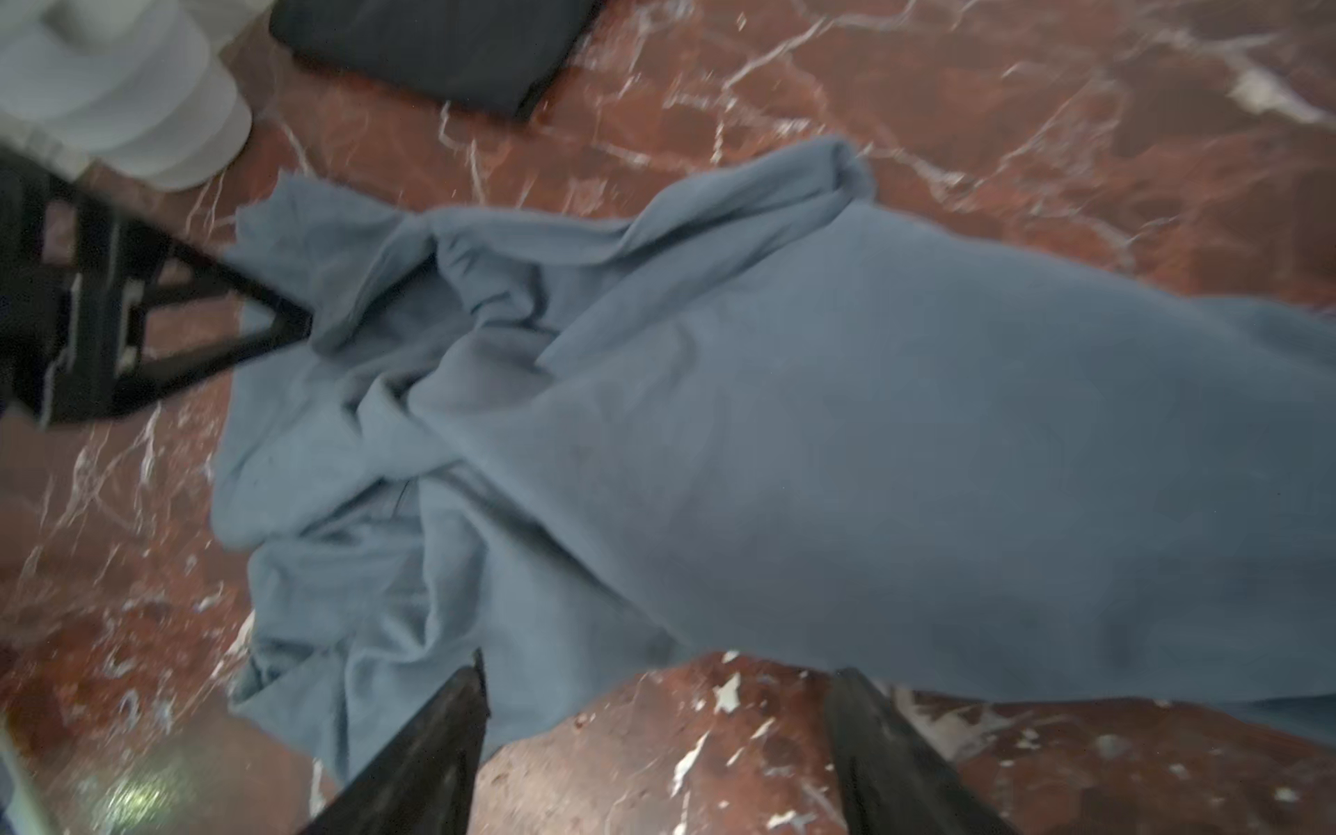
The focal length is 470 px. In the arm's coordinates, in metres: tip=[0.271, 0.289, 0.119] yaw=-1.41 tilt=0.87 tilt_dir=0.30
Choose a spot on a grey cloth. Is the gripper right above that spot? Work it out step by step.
Grey cloth: pixel (781, 424)
Going straight down, the gripper lands at: (687, 659)
Offset right in the image ≈ 0.044 m
Offset up in the image ≈ 0.086 m
Image right, in the arm's axes = (cos(yaw), sin(yaw)) = (cos(-1.41), sin(-1.41)) = (0.160, -0.987)
Image up, in the arm's axes = (-sin(yaw), cos(yaw)) = (0.987, 0.160)
Move = offset right × image right + offset up × image up = 0.044 × (0.160, -0.987) + 0.086 × (0.987, 0.160) = (0.092, -0.030) m
Target = tip + move = (0.271, 0.289) + (0.092, -0.030) = (0.363, 0.259) m
Length of the move = √(0.092² + (-0.030)²) = 0.097 m
Lined up (within 0.02 m)? 0.097 ≥ 0.02, so no
